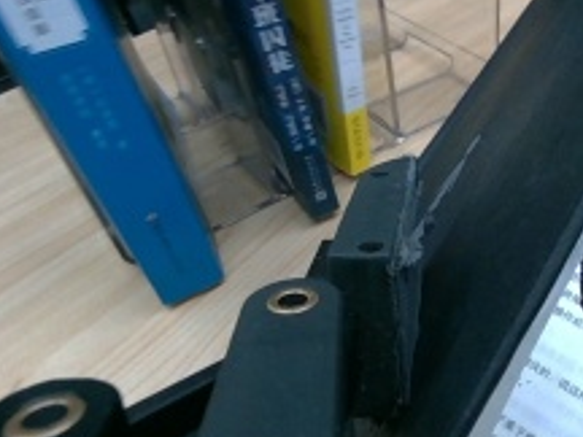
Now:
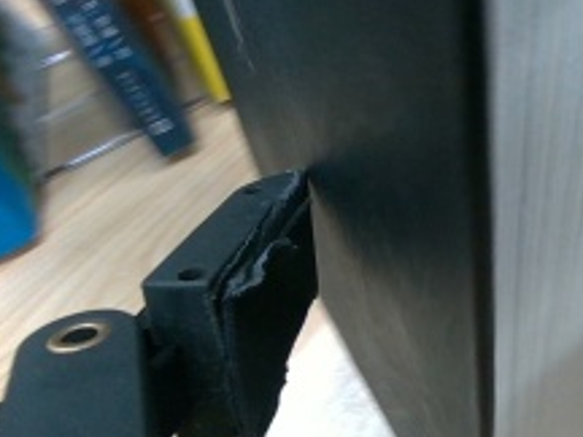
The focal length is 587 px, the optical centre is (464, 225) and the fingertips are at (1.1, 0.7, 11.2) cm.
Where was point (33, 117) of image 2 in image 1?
[192, 176]
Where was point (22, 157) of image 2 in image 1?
[201, 210]
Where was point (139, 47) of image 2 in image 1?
[320, 137]
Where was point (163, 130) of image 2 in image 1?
[322, 198]
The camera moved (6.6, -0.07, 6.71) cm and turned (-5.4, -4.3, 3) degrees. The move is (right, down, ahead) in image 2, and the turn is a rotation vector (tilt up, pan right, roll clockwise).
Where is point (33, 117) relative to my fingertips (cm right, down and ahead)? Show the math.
Same point in image 1: (192, 176)
Lens distortion: small
With the camera's turn undone = (192, 176) rotated by (5.4, 4.3, -3) degrees = (238, 135)
Parallax in x = 238 - 33 = 205 px
Pixels from centre = 238 - 464 = -226 px
Depth = (focal length * move right - pixels from centre * move ahead) / parallax = (587 * 6.6 - (-226) * 6.71) / 205 = (3874.2 - (-1516.46)) / 205 = 5390.66 / 205 = 26.3 cm
Right of the camera ~ -19.5 cm
Down from the camera ~ -4.9 cm
From the fingertips = (right, down, depth) - fingertips = (-19.5, -4.9, 26.3) - (1.1, 0.7, 11.2) = (-20.6, -5.6, 15.1) cm
Between the fingers? no
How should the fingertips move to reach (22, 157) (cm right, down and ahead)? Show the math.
Same point in image 1: (201, 210)
Lens distortion: small
With the camera's turn undone = (201, 210) rotated by (5.4, 4.3, -3) degrees = (249, 168)
Parallax in x = 249 - 22 = 227 px
Pixels from centre = 249 - 464 = -215 px
Depth = (focal length * move right - pixels from centre * move ahead) / parallax = (587 * 6.6 - (-215) * 6.71) / 227 = (3874.2 - (-1442.65)) / 227 = 5316.85 / 227 = 23.4 cm
Right of the camera ~ -17.8 cm
Down from the camera ~ -2.7 cm
From the fingertips = (right, down, depth) - fingertips = (-17.8, -2.7, 23.4) - (1.1, 0.7, 11.2) = (-18.9, -3.4, 12.2) cm
Between the fingers? no
